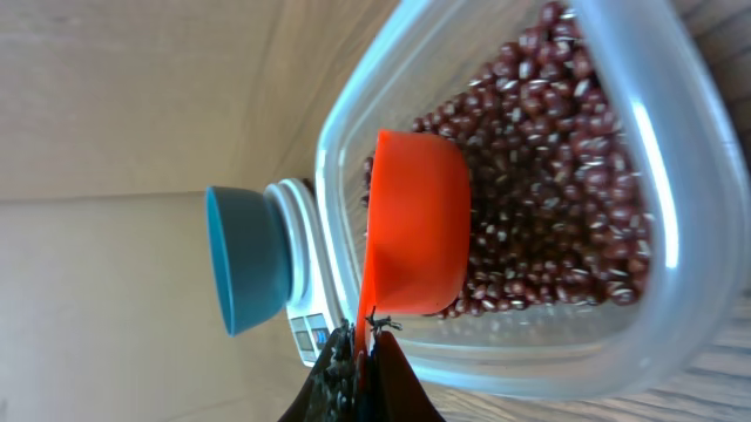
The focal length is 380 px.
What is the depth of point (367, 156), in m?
0.19
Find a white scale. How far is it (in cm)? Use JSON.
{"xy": [313, 311], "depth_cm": 40.2}
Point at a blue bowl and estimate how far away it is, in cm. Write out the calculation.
Position in the image: (251, 261)
Edge pixels: (240, 189), (261, 322)
Size in the image = √((261 - 240)² + (322 - 189)²) = 135 px
True size ≈ 13.9 cm
Distance = focal length × true size / size in the image = 380 × 13.9 / 135 = 39.1 cm
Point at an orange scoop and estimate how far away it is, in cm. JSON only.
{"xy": [418, 210], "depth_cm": 10.7}
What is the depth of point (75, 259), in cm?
99.8
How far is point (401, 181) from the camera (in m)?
0.11
